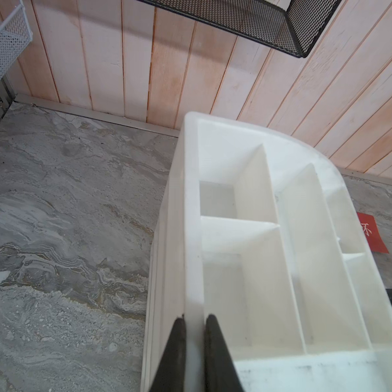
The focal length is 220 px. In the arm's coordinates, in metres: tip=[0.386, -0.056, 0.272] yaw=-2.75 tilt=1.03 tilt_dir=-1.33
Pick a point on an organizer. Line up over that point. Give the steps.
Organizer: at (191, 203)
Where the gripper would land: (195, 325)
Offset right in the image ≈ -0.005 m
Offset up in the image ≈ 0.049 m
Image right, in the arm's axes = (cos(yaw), sin(yaw)) = (cos(-2.75), sin(-2.75)) = (-0.924, -0.382)
Image up, in the arm's axes = (-sin(yaw), cos(yaw)) = (0.382, -0.924)
Move = offset right × image right + offset up × image up = -0.005 × (-0.924, -0.382) + 0.049 × (0.382, -0.924) = (0.023, -0.043) m
Goal = tip + move = (0.386, -0.056) + (0.023, -0.043) = (0.409, -0.099) m
Length of the move = √(0.023² + (-0.043)²) = 0.049 m
Lined up before the move (within 0.02 m)? 0.049 ≥ 0.02, so no
